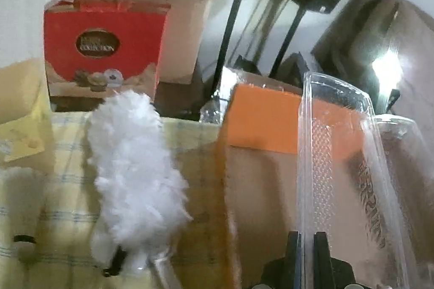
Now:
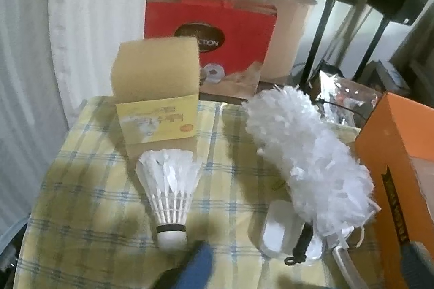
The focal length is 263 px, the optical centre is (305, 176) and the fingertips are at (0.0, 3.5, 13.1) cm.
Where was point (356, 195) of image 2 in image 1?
[158, 205]
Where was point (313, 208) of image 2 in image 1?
[111, 219]
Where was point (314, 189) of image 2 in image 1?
[114, 199]
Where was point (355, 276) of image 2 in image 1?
out of view
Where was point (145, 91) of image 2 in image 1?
[0, 115]
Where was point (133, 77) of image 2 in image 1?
out of view
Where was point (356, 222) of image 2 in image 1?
[156, 233]
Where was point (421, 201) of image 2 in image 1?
[237, 206]
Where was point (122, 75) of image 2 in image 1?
out of view
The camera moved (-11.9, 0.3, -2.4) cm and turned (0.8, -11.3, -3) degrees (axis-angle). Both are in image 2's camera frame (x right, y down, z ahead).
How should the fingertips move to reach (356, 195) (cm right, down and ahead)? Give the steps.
In image 1: (158, 205)
Lens distortion: too large to triangulate
Depth by eye ≈ 21.8 cm
Right of the camera = (x - centre x) · depth / focal length = (356 - 305) · 21.8 / 263 = 4.2 cm
Down from the camera = (y - centre y) · depth / focal length = (195 - 176) · 21.8 / 263 = 1.6 cm
Offset = (right, down, depth) - fingertips = (4.2, 1.6, 21.8) - (0.0, 3.5, 13.1) = (4.2, -1.9, 8.7) cm
If I closed now, would that point be between the fingertips? no
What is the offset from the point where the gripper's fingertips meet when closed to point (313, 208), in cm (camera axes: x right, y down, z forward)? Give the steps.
In image 1: (111, 219)
Lens distortion: too large to triangulate
Depth by eye ≈ 20.5 cm
Right of the camera = (x - centre x) · depth / focal length = (313 - 305) · 20.5 / 263 = 0.6 cm
Down from the camera = (y - centre y) · depth / focal length = (208 - 176) · 20.5 / 263 = 2.5 cm
Offset = (right, down, depth) - fingertips = (0.6, 2.5, 20.5) - (0.0, 3.5, 13.1) = (0.6, -1.0, 7.4) cm
If I closed now, would that point be between the fingertips? no
